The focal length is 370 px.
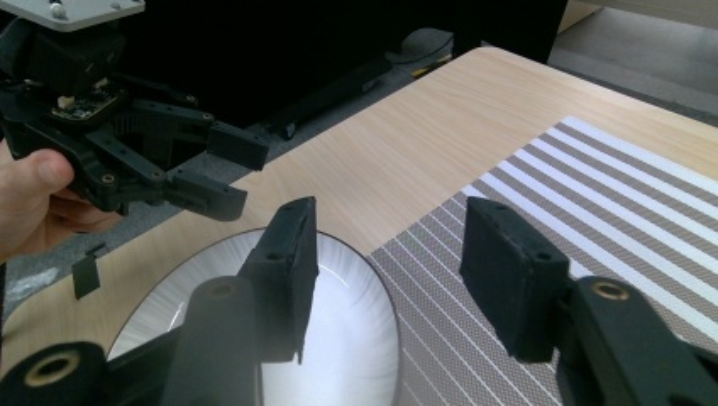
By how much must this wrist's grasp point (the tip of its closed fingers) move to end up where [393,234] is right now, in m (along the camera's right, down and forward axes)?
(0.021, 0.021, 0.198)

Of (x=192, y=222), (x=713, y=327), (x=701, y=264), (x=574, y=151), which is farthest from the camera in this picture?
(x=192, y=222)

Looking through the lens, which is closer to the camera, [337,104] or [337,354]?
[337,354]

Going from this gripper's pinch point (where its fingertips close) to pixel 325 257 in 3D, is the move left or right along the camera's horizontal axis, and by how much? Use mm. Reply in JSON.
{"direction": "left", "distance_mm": 32}

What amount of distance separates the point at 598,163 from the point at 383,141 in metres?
0.200

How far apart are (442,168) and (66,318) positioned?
356 mm

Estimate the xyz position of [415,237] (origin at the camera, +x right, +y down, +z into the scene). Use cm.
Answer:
(4.8, 3.0, 30.4)

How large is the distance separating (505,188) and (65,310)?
1.300 feet

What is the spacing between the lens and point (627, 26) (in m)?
1.640

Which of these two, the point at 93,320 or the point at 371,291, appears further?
the point at 93,320

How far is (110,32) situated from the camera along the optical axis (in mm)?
204

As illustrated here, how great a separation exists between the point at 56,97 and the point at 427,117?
31.9cm

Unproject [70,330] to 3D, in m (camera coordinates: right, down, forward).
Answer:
(-0.237, 0.106, 0.300)

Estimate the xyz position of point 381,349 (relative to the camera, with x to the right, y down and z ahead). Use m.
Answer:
(0.014, 0.089, 0.222)

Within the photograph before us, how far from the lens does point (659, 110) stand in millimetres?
352

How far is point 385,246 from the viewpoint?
304 mm

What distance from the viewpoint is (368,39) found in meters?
1.458

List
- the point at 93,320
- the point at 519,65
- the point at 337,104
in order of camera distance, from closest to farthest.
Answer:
the point at 93,320 < the point at 519,65 < the point at 337,104

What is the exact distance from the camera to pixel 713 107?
122.5cm

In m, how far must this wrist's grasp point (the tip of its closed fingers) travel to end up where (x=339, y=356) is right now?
0.158

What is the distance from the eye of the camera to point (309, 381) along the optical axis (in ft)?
0.763

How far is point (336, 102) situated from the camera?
5.028 feet

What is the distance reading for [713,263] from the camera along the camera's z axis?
24.8 centimetres

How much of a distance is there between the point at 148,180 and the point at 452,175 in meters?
0.249

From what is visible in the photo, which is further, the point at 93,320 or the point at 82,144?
the point at 93,320

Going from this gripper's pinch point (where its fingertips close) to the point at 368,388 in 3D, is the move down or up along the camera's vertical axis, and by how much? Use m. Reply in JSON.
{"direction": "down", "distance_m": 0.104}

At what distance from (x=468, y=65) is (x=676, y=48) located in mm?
1597
